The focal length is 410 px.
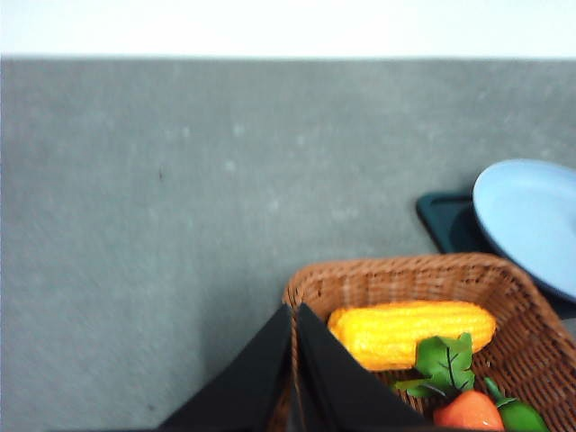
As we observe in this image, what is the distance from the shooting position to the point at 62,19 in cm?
59.1

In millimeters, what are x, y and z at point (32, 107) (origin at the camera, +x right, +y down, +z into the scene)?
(-346, -140, 532)

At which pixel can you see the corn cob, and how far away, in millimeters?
(409,331), 288 millimeters

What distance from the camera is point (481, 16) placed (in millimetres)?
730

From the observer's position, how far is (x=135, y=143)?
50.3 centimetres

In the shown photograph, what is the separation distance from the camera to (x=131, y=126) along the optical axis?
1.729ft

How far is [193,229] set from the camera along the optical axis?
0.413 m

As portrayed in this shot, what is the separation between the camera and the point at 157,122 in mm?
538

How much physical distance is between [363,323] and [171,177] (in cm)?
28.8

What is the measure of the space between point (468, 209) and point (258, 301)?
269 mm

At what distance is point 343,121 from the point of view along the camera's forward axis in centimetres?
58.7

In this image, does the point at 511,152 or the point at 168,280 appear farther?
the point at 511,152

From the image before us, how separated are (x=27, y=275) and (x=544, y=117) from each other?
2.374ft

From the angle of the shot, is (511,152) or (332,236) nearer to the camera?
(332,236)

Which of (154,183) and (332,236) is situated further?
(154,183)

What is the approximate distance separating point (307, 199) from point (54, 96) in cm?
37.9

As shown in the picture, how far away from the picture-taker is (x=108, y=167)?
466 millimetres

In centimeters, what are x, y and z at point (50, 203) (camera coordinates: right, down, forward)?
(-25.2, -1.2, 41.7)
